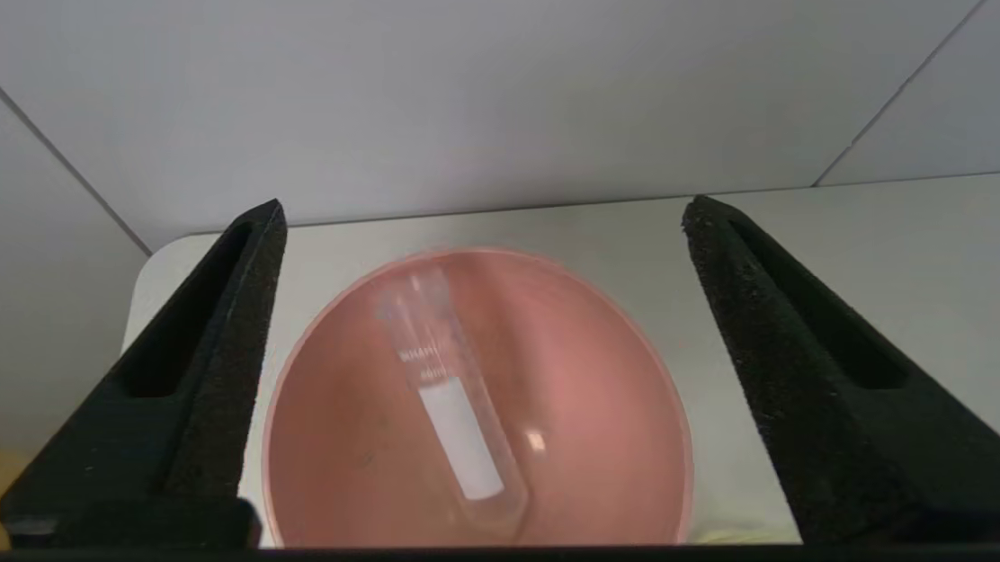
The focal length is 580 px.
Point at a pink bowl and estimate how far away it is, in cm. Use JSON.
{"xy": [593, 384], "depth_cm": 24.1}
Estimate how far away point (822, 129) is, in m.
0.294
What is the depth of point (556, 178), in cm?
31.4
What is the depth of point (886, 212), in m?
0.334
